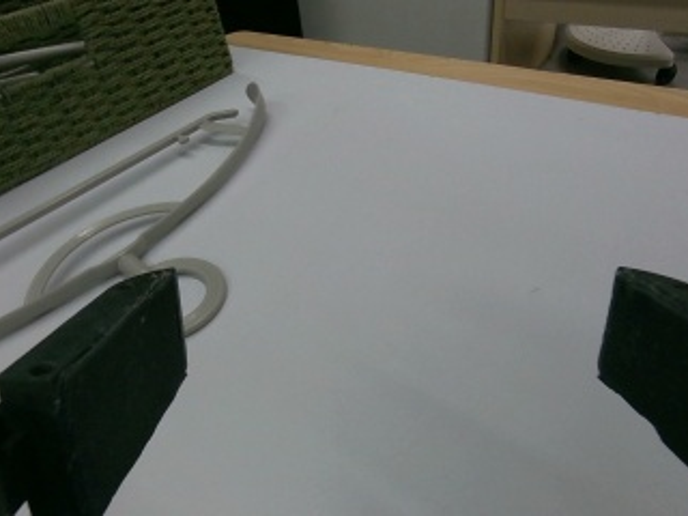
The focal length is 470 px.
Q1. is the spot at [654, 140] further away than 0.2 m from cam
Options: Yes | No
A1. Yes

